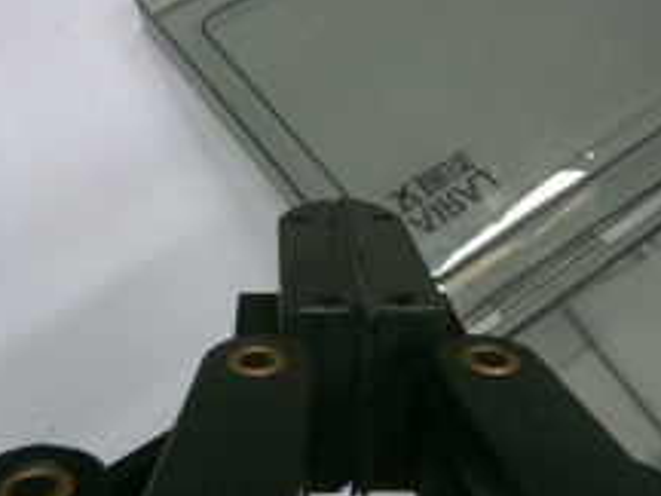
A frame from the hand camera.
I want to know how far point (240,249) is from the camera. [cm]
18.1
Distance from camera to point (316,84) minus distance to point (481,372): what is it, in cm?
12.5
Tell me how far it is between point (240,249) and point (481,372). [cm]
11.3
